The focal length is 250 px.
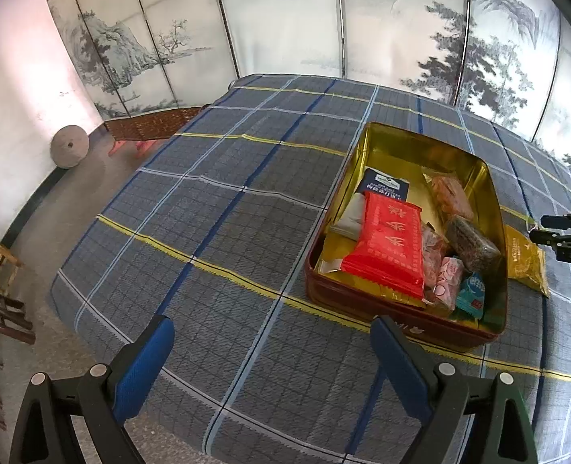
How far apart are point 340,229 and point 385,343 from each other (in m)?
0.132

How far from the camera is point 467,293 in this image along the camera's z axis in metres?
0.170

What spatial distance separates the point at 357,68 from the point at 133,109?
1491 millimetres

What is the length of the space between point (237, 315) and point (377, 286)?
12.0 cm

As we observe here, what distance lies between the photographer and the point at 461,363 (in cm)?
15.4

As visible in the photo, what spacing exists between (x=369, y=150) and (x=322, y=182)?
9.2cm

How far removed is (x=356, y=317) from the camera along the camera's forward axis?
0.633ft

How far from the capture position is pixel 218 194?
11.84 inches

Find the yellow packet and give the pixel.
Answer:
(524,255)

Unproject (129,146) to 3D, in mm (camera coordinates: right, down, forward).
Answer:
(-1358, -784, 1786)

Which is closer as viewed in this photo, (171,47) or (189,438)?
(189,438)

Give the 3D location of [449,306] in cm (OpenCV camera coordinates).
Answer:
(13.1, 5.6, 15.7)

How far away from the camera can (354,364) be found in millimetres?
170

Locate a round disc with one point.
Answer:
[69,146]

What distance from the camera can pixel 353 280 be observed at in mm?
173

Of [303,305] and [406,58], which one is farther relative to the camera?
[406,58]

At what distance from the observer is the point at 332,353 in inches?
7.02

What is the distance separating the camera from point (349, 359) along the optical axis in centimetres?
17.4

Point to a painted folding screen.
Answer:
[313,27]

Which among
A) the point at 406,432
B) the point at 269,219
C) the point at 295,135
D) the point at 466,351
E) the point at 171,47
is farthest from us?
the point at 171,47

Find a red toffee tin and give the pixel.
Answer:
(406, 328)
